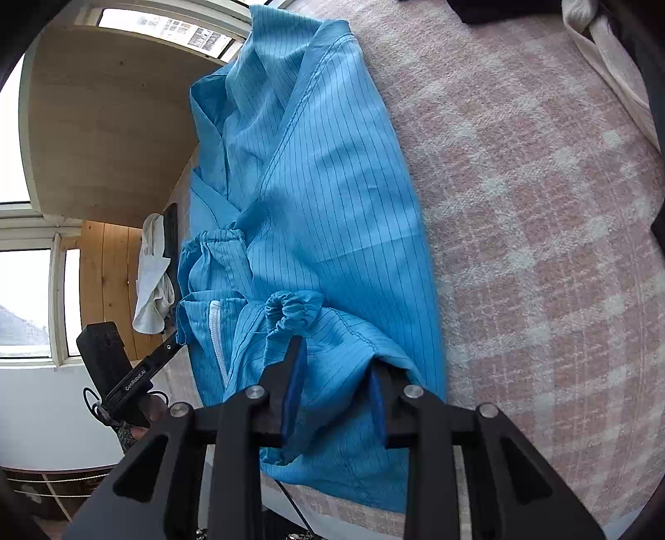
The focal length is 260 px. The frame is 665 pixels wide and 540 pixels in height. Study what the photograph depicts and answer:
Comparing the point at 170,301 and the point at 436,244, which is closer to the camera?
the point at 436,244

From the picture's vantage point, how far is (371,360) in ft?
0.319

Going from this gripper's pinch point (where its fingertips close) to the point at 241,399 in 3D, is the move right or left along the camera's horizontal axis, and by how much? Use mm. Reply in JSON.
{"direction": "left", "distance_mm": 30}

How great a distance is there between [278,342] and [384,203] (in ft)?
0.281

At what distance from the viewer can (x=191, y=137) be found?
14.25 inches

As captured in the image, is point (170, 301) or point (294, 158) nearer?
point (294, 158)

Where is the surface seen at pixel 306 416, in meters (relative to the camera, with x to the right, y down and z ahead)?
(-0.012, 0.065, 0.108)

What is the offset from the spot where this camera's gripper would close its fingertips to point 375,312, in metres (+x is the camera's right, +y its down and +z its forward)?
(0.020, -0.020, -0.008)

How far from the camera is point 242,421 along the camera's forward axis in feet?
0.204

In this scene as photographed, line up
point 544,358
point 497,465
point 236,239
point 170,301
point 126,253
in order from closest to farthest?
1. point 497,465
2. point 544,358
3. point 236,239
4. point 170,301
5. point 126,253

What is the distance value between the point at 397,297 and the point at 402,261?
0.053ft

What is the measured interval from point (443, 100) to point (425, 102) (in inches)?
0.47

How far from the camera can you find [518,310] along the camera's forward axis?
3.79 inches

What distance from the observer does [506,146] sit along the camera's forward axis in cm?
9.4

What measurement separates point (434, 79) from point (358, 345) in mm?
160

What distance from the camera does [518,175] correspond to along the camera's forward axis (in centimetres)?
9.2

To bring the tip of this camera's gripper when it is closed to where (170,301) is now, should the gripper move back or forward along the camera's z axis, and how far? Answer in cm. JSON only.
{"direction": "forward", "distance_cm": 27.4}

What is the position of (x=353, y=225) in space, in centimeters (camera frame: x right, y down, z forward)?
(1.1, -2.6, 12.3)

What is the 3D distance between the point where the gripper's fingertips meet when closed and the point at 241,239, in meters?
0.105

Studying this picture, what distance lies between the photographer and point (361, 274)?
122 millimetres

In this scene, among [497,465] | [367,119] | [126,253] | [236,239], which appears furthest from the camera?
[126,253]

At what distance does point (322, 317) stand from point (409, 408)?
66mm

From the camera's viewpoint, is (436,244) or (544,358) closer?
(544,358)

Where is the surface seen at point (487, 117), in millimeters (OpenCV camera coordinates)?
(83, -86, 98)

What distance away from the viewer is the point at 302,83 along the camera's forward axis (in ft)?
0.436

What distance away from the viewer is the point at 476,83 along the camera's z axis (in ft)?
0.318

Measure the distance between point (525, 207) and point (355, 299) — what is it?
0.318 ft
